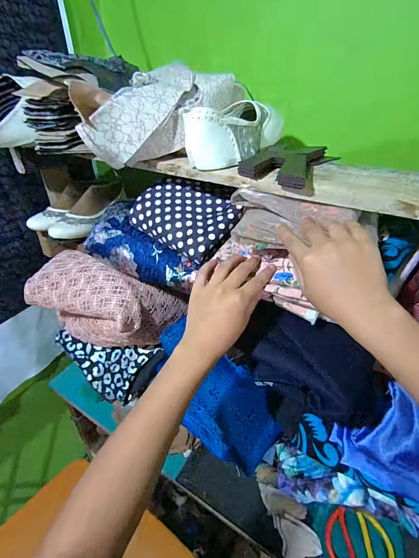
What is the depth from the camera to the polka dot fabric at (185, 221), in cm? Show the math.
Opposite edges: (145, 189), (227, 239)
Physical size across the view ~ 16.3 cm
Apparent size = sqrt((227 - 145)**2 + (239 - 189)**2) = 96 px
Focal length ~ 300 px
Depth = focal length * physical size / apparent size = 300 * 16.3 / 96 = 50.9 cm
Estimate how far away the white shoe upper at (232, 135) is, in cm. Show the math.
Opposite edges: (184, 141), (282, 125)
Physical size across the view ~ 16.4 cm
Apparent size = sqrt((282 - 184)**2 + (141 - 125)**2) = 99 px
Depth = focal length * physical size / apparent size = 300 * 16.4 / 99 = 49.7 cm
